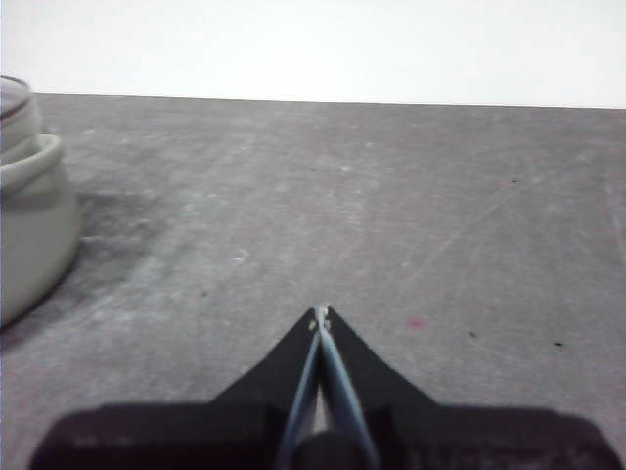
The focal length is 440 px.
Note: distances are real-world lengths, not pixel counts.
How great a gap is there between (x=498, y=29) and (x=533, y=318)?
1.710 feet

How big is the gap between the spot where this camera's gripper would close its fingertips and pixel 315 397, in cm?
2.5

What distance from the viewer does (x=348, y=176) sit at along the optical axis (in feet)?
1.66

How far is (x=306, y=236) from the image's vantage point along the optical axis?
1.311 ft

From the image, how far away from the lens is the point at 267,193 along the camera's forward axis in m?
0.48

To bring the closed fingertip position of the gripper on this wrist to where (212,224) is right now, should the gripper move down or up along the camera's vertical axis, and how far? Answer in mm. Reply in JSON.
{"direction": "up", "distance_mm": 34}

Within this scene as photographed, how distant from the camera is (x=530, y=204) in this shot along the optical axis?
0.43 meters

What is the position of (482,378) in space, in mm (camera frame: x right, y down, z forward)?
(96, 86, 262)

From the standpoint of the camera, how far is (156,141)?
62.0 cm

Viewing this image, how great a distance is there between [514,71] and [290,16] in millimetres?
360

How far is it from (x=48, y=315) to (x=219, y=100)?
1.830 feet

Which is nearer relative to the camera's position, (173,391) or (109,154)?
(173,391)

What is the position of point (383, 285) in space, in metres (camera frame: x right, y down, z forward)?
(0.048, 0.040, 0.337)

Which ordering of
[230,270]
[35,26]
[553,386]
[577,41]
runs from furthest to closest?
1. [35,26]
2. [577,41]
3. [230,270]
4. [553,386]

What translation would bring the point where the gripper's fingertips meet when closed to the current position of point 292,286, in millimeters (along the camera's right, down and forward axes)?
(-21, 15, 207)

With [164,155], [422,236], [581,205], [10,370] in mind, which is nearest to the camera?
[10,370]

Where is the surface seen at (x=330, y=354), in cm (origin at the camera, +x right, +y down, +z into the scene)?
(0.2, 2.8, 10.3)

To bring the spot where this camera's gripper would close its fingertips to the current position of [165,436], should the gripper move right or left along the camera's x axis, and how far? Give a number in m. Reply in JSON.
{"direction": "left", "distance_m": 0.018}

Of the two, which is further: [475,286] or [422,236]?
[422,236]

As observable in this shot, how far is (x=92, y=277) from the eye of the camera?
35.9 centimetres

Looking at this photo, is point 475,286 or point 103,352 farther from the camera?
point 475,286

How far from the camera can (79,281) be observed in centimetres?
35.5

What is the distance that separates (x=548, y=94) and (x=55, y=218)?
689mm

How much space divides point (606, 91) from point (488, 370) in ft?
1.97

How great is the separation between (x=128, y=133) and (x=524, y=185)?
21.26 inches

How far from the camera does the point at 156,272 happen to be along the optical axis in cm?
36.1

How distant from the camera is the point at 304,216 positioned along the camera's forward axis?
0.43m
